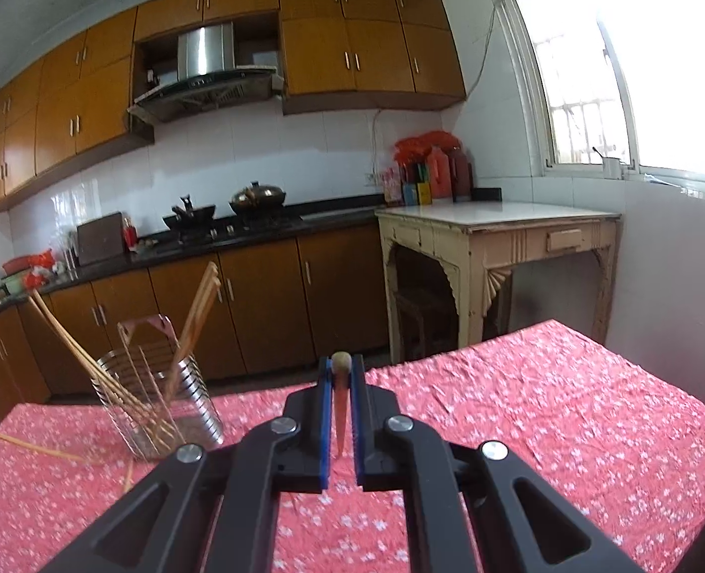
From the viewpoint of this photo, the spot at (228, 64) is 125.0 cm away.
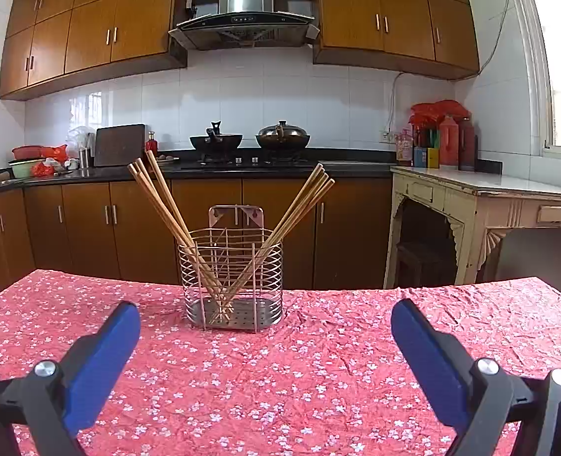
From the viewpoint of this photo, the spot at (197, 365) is 33.5 cm away.
